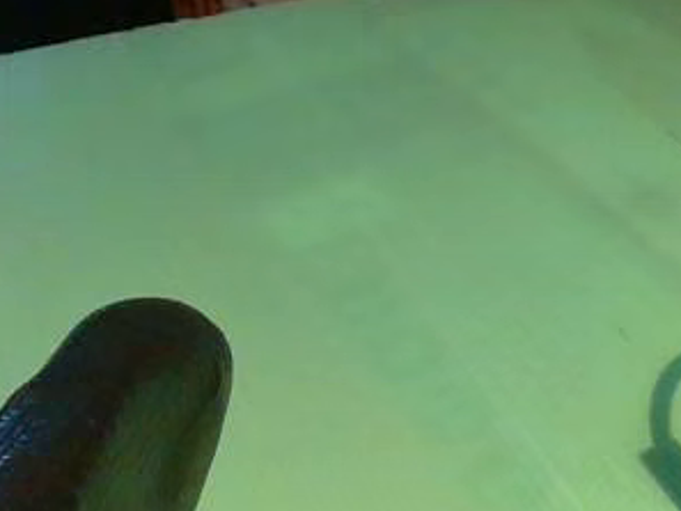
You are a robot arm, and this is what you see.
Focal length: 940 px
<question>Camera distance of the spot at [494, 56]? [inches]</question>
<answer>16.7 inches</answer>
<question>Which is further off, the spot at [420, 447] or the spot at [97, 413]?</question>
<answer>the spot at [420, 447]</answer>
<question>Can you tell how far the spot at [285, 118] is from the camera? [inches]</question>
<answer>15.1 inches</answer>
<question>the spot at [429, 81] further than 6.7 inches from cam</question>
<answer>yes</answer>
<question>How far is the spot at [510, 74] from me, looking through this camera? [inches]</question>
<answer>16.1 inches</answer>
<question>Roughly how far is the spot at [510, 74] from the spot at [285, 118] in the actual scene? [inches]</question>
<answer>4.1 inches</answer>
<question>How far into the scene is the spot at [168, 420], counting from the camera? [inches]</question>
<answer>3.4 inches</answer>
